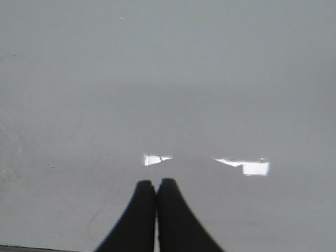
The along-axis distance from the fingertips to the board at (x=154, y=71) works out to 20 centimetres.
